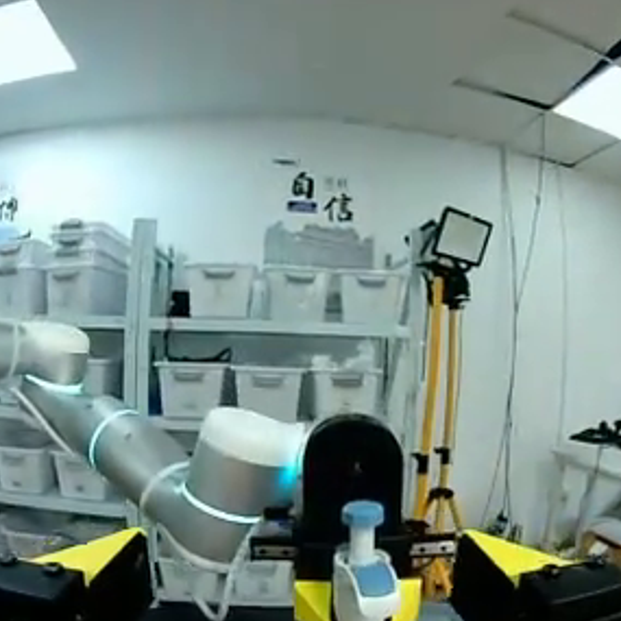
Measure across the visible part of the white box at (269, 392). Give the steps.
Actual size ≈ 25.1 cm
Edge pixels: (236, 389), (299, 395)
Size in pixels = √((299 − 236)² + (395 − 389)²) = 63 px
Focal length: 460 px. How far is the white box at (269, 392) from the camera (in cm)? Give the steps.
Distance from the camera = focal length × actual size ÷ size in pixels = 460 × 25.1 ÷ 63 = 183.3 cm
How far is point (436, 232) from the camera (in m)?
1.631
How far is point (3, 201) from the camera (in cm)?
220.8
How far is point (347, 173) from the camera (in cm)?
243.2
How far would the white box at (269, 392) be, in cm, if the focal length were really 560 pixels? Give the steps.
Distance from the camera = focal length × actual size ÷ size in pixels = 560 × 25.1 ÷ 63 = 223.1 cm
